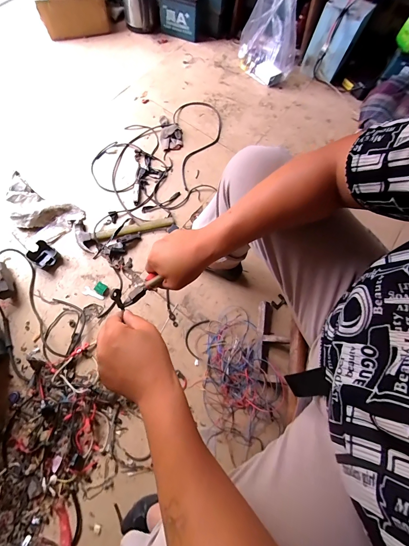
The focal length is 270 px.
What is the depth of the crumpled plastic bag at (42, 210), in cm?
90.1
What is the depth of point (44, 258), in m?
0.82
